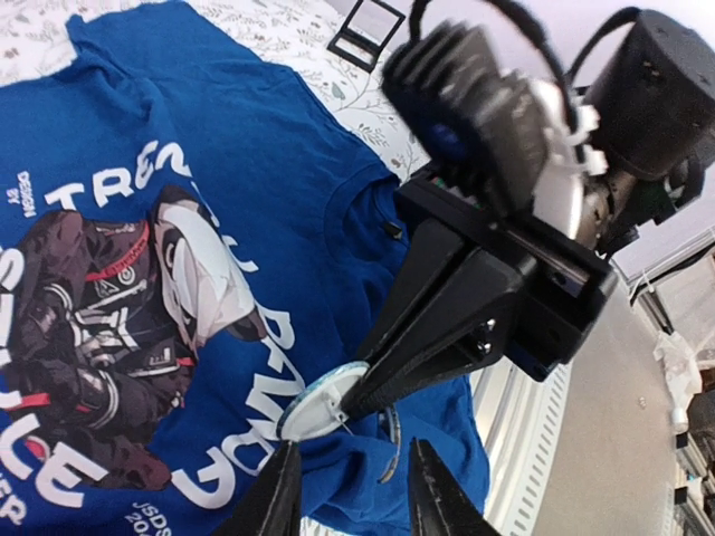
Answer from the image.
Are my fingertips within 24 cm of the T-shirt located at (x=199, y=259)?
yep
